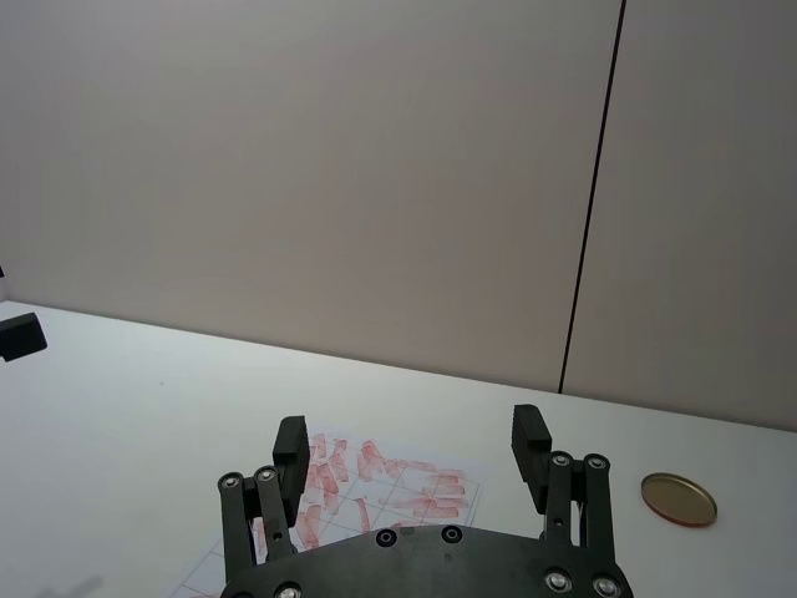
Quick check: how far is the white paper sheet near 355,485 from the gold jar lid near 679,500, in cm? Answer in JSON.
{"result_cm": 31.3}

